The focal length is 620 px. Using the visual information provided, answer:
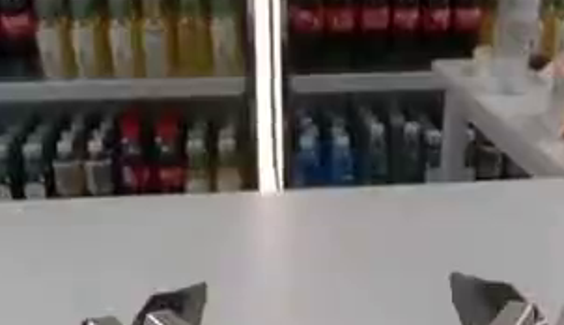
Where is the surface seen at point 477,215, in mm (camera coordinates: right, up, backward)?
(189, -52, -588)

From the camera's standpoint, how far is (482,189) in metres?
0.64

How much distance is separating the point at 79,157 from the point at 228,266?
0.99 meters

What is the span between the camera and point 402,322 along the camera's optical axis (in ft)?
1.43

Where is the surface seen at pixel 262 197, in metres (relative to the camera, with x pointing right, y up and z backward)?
(-0.019, -0.035, -0.633)

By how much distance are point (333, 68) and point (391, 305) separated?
0.97 m

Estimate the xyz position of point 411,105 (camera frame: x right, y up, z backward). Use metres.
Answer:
(0.335, 0.146, -1.574)

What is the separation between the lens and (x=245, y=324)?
43.5cm

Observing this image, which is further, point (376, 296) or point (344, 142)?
point (344, 142)

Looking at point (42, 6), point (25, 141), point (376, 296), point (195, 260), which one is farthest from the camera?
point (25, 141)

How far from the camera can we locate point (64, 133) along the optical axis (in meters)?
1.50

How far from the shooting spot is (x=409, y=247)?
0.53 m

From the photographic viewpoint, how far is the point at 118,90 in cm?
133.0

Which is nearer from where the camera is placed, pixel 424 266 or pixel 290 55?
pixel 424 266

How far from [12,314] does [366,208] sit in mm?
322

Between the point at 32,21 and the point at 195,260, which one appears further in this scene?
the point at 32,21

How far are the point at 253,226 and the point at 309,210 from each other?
0.06m

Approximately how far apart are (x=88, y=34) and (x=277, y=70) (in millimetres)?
409

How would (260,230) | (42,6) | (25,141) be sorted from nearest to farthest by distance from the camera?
(260,230), (42,6), (25,141)

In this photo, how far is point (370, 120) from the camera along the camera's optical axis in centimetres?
146.8

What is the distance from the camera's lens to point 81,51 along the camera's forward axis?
1.32 metres

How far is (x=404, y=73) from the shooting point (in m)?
1.34

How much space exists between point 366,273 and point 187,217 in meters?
0.18
